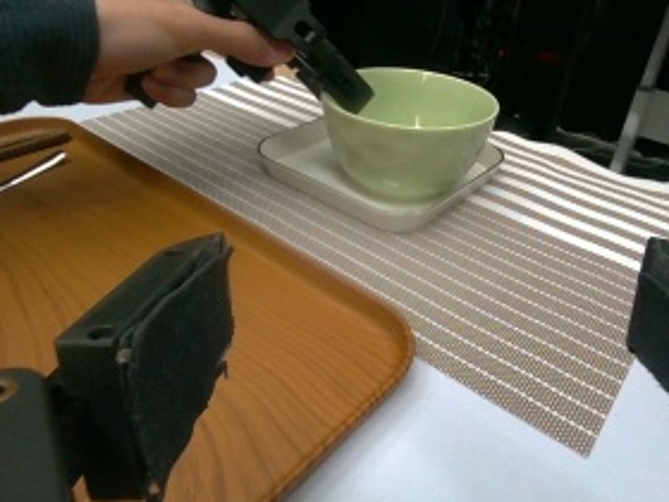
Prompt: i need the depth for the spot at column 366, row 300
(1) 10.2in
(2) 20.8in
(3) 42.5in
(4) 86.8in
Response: 1

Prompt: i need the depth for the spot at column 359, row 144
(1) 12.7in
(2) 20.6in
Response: 1

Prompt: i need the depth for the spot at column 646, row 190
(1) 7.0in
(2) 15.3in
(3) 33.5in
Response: 2

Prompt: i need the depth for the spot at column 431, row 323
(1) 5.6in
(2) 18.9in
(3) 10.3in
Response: 3

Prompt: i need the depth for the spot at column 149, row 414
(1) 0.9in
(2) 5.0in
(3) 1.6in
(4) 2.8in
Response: 4

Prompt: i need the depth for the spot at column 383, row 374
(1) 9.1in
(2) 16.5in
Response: 1

